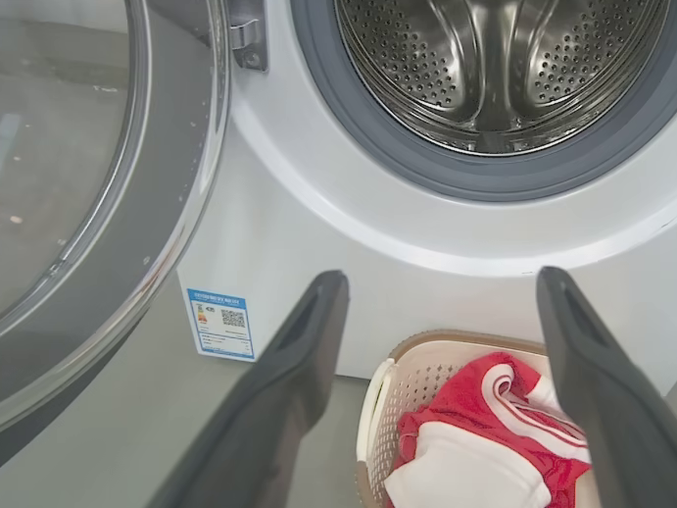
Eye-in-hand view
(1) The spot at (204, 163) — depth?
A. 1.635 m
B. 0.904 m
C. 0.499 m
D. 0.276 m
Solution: D.
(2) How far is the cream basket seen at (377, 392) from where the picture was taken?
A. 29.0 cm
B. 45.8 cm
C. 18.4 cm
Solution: B.
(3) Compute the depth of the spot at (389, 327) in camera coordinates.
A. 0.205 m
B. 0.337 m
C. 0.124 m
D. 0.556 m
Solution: D.
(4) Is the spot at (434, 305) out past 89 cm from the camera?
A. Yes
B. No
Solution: B.
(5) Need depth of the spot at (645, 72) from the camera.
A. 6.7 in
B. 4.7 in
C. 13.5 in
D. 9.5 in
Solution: C.
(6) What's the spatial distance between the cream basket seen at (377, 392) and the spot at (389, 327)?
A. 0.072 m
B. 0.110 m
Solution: B.
